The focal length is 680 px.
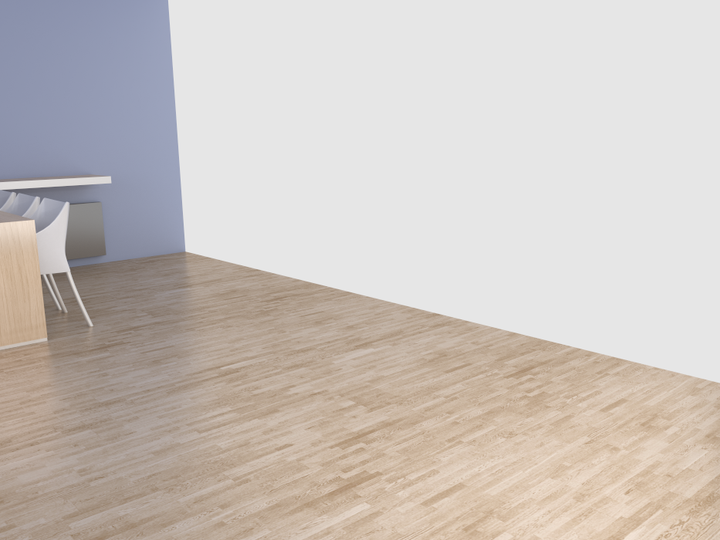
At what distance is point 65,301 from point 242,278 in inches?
53.7

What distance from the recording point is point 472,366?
3.46 m

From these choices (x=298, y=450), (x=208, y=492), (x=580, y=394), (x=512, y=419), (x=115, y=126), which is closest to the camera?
(x=208, y=492)

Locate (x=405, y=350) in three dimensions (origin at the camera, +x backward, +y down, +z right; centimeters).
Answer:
(-373, 44, 25)

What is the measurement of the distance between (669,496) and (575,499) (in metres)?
0.31

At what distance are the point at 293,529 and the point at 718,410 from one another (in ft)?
6.16

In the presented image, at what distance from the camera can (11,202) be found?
508cm

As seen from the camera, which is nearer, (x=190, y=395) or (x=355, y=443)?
(x=355, y=443)

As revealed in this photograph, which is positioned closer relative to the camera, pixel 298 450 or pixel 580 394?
pixel 298 450

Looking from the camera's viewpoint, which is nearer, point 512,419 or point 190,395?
point 512,419

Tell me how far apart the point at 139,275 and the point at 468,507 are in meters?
4.43

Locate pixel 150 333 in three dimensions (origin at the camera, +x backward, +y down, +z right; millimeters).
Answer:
(-4164, 386, -1271)

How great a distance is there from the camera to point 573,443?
2585mm

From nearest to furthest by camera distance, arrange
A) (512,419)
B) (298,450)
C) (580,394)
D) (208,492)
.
(208,492) → (298,450) → (512,419) → (580,394)

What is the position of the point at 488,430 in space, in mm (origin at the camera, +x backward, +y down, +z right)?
(-2710, 638, 508)

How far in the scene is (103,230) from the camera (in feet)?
21.2

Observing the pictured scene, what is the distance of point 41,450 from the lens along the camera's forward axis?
8.65 feet

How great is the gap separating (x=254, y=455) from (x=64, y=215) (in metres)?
2.40

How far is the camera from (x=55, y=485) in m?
2.37

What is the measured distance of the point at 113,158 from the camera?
6.50 meters

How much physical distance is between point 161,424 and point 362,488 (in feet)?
3.27

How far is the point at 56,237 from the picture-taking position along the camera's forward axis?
4.17m

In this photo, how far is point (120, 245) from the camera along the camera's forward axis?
21.9 ft
